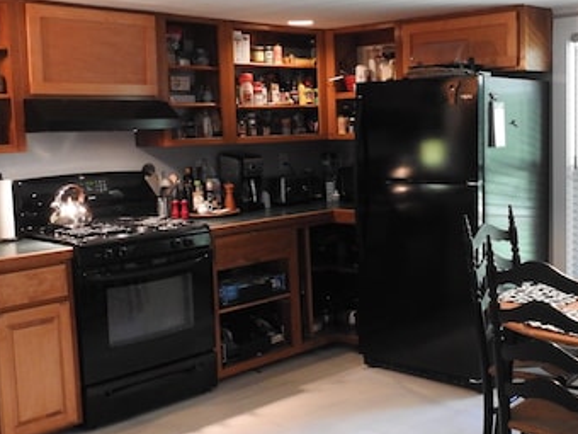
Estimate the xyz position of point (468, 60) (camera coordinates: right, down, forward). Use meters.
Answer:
(1.02, -0.89, 4.40)

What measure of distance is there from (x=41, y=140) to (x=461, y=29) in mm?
2416

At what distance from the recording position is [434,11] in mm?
4478

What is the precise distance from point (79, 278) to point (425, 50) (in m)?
2.33

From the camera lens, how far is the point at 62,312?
3.87m

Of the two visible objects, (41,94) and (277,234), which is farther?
(277,234)

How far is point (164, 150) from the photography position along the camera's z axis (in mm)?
4965

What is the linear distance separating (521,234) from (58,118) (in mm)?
2506

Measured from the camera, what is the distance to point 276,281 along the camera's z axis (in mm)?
4876

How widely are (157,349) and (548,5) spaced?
2843 mm

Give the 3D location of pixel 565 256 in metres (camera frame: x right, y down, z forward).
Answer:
(1.64, 0.23, 4.58)

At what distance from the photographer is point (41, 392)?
3.83 metres

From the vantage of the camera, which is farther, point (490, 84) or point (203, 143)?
point (203, 143)

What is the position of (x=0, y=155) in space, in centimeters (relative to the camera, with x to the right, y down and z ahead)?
(-148, -32, 428)

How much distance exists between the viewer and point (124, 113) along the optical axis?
14.1 ft

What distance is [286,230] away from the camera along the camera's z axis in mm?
4865

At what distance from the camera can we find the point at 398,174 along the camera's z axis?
443 centimetres

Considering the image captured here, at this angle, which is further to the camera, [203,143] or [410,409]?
[203,143]

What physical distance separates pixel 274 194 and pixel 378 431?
2.07 m

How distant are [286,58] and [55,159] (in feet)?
5.49

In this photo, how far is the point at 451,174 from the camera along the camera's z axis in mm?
4180
